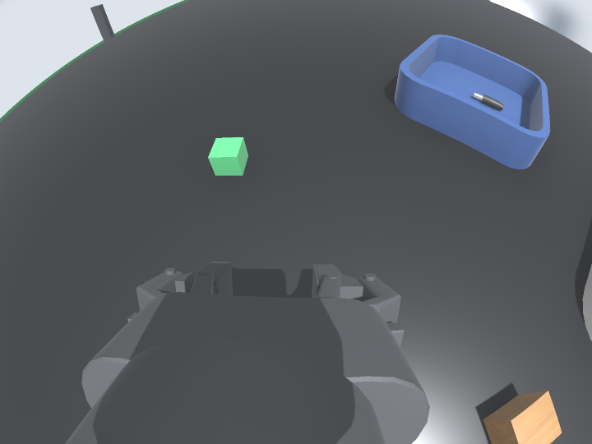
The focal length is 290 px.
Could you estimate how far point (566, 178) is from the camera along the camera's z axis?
7.47 inches

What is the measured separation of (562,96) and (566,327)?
0.36 meters

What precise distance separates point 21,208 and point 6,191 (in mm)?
79

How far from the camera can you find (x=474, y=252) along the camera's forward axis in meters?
0.16

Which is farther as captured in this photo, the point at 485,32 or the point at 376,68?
the point at 485,32

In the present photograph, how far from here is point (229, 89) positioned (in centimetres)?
28.5

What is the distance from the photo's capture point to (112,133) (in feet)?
0.88

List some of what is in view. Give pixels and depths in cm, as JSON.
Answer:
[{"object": "block", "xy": [524, 421], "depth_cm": 8.3}, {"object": "plug", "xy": [489, 101], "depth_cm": 23.7}, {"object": "tray", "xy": [467, 117], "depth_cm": 19.7}]

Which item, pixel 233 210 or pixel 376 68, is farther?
pixel 376 68

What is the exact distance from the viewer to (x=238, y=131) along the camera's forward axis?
24.1 centimetres

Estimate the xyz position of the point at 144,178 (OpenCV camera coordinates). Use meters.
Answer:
(-0.128, -0.037, 0.221)

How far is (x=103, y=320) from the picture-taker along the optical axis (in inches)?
6.09

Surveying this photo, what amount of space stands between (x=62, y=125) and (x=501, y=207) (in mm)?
516

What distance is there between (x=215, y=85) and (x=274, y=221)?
0.663 feet

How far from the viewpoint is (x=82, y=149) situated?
261 millimetres

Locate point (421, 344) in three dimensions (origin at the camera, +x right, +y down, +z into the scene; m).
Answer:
(0.067, 0.065, 0.137)

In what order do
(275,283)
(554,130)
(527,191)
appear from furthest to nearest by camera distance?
(554,130) → (527,191) → (275,283)

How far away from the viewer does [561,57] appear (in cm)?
36.7
